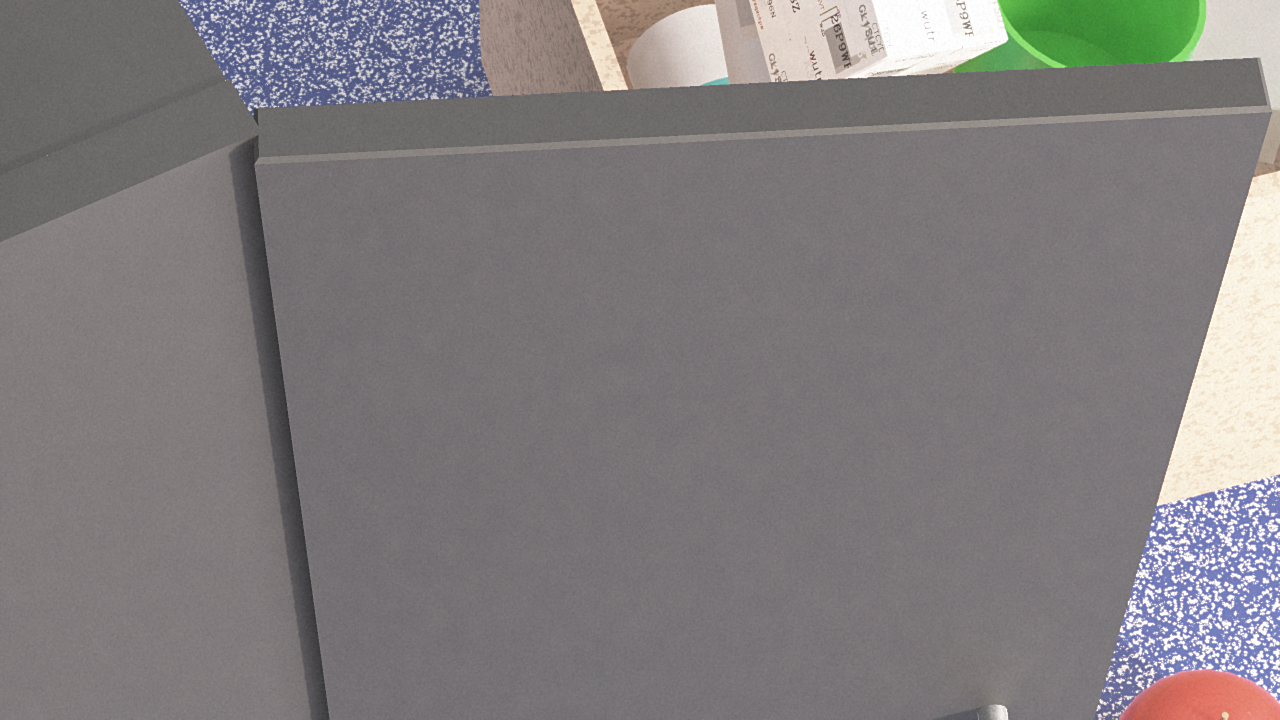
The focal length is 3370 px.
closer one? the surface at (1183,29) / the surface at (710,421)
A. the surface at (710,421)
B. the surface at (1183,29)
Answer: A
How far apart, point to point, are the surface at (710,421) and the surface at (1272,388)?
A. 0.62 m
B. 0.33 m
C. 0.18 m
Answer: A
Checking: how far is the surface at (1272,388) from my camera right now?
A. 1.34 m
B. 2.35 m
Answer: A
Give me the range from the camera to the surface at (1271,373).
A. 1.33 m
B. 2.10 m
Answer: A
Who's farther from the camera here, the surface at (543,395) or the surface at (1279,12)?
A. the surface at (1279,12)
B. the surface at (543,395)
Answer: A
